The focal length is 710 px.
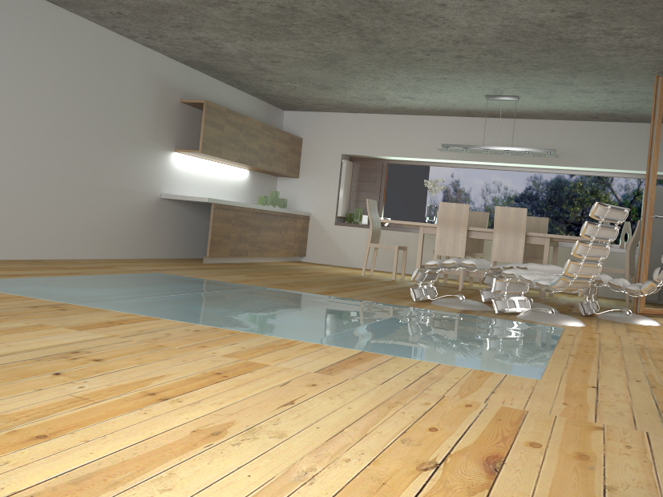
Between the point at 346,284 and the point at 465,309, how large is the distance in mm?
1741

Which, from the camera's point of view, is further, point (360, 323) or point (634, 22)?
point (634, 22)

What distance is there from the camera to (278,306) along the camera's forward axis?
4.94 meters

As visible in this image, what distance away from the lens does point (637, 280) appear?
23.5 feet

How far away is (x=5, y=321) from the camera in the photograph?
328 centimetres

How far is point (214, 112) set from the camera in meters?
8.90

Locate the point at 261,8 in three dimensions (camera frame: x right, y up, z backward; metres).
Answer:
(-0.62, 2.12, -6.18)

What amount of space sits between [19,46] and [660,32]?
18.3 ft

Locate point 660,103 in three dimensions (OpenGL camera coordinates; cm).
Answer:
(329, 145, -710)

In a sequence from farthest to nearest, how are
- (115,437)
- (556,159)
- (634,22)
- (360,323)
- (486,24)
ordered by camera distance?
1. (556,159)
2. (486,24)
3. (634,22)
4. (360,323)
5. (115,437)

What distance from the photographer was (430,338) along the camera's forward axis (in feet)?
13.5

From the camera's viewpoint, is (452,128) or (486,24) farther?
(452,128)

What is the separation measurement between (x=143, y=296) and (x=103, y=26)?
152 inches

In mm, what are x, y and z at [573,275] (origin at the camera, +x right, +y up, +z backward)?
(1866, -205, -5513)

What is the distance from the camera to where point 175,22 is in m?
6.89

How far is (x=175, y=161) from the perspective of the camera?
889 cm

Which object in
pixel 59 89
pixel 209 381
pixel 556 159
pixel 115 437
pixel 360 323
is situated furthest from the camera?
pixel 556 159

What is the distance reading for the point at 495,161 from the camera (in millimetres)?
10500

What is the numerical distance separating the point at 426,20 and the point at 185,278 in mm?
3111

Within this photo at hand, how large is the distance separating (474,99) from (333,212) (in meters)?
3.10

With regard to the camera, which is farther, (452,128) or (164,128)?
(452,128)

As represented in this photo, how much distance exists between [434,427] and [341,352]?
3.93ft

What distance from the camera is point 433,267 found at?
621 cm
